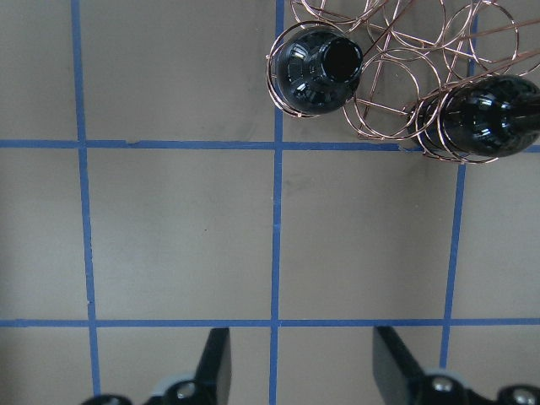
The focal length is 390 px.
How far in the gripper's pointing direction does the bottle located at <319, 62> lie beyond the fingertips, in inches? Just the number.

3.7

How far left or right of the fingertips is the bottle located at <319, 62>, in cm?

right by 1.7

